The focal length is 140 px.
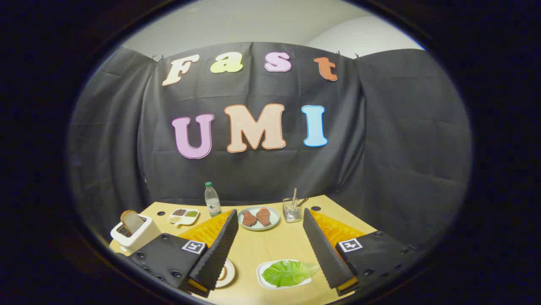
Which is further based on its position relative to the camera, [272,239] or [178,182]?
[178,182]

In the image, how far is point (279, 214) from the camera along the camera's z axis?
0.630 m

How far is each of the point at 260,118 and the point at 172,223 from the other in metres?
0.852

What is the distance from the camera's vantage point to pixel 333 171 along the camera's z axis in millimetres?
915

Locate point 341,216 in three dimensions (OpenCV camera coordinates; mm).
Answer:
(352, 349, 608)

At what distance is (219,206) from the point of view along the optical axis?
0.595 metres

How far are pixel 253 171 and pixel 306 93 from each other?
688 mm

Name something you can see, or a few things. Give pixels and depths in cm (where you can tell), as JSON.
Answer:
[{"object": "round plate", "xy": [228, 275]}, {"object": "small divided dish", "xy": [183, 216], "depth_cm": 55.3}, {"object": "white tray", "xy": [261, 279]}, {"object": "water bottle", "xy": [211, 199]}, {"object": "leafy greens", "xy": [288, 272]}, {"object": "wooden table", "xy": [262, 248], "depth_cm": 41.5}]

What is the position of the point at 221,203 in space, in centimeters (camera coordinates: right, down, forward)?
(-36.1, 35.8, 85.2)

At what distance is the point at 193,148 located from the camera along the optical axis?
780mm

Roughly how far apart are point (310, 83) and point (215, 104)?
0.667m

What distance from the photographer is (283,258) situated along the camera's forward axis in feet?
1.164

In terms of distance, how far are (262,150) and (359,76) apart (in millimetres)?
1054

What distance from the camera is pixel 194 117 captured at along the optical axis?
75.1 cm

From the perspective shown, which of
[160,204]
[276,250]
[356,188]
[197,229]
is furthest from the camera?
[356,188]

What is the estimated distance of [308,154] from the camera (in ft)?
2.951

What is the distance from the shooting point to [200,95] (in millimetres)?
735

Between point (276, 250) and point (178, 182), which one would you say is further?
point (178, 182)
